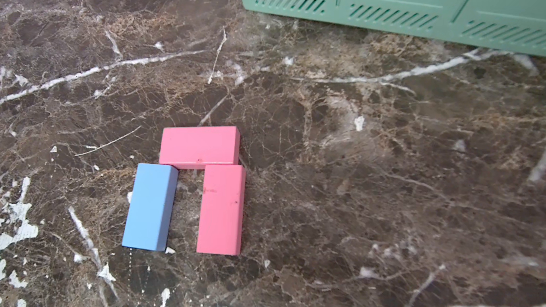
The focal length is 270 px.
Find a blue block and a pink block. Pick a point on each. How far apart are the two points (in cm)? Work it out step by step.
Blue block: pixel (147, 223), depth ≈ 19.9 cm
Pink block: pixel (224, 178), depth ≈ 19.6 cm
Gap in the image plane ≈ 6.5 cm
Depth gap = 19.9 − 19.6 = 0.3 cm
Straight-line distance = √(gap in the image plane² + depth gap²) = √(6.5² + 0.3²) = 6.5 cm
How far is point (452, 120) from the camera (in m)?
0.191
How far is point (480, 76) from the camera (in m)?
0.195
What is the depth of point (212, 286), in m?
0.194
